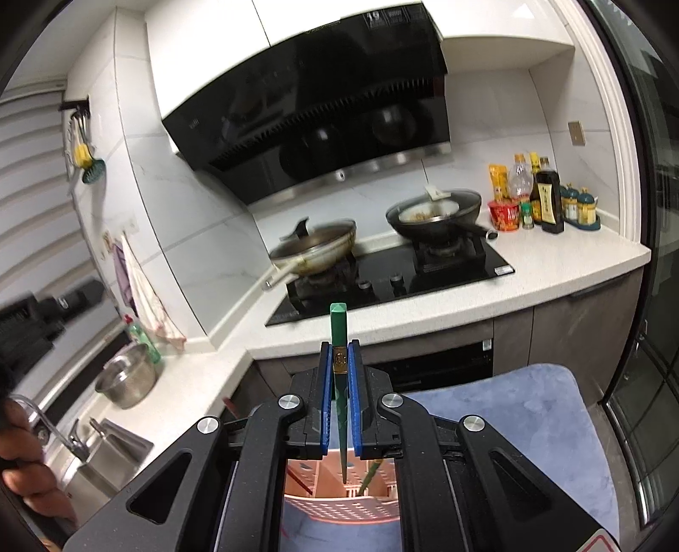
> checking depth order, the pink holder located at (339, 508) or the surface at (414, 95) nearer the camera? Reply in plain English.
From the camera's viewpoint, the closer of the pink holder located at (339, 508) and the surface at (414, 95) is the pink holder located at (339, 508).
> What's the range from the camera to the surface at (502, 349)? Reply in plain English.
The range from the camera to the surface at (502, 349) is 60.2cm.
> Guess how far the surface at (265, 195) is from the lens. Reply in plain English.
The picture puts the surface at (265, 195) at a depth of 103.1cm.
